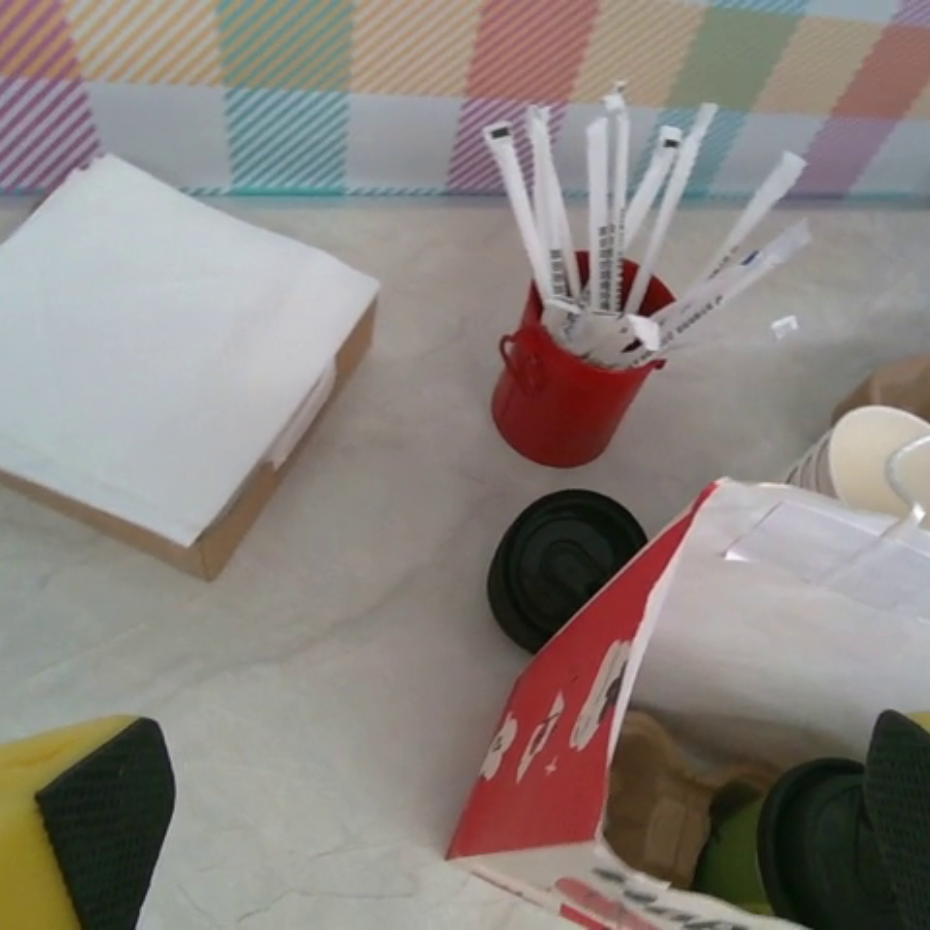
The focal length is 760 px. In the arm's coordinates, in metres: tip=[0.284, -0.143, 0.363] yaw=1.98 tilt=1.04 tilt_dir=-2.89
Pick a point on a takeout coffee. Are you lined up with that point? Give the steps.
Takeout coffee: pixel (810, 837)
Where the gripper would land, going straight down: (340, 899)
Error right in the image ≈ 0.182 m
Error up in the image ≈ 0.016 m
Image right, in the arm's axes = (cos(yaw), sin(yaw)) = (cos(1.98), sin(1.98)) = (-0.398, 0.917)
Image up, in the arm's axes = (-sin(yaw), cos(yaw)) = (-0.917, -0.398)
Move = error right × image right + error up × image up = 0.182 × (-0.398, 0.917) + 0.016 × (-0.917, -0.398) = (-0.087, 0.161) m
Goal = tip + move = (0.284, -0.143) + (-0.087, 0.161) = (0.197, 0.018) m
Length of the move = √((-0.087)² + 0.161²) = 0.183 m
Lined up (within 0.02 m)? 0.183 ≥ 0.02, so no
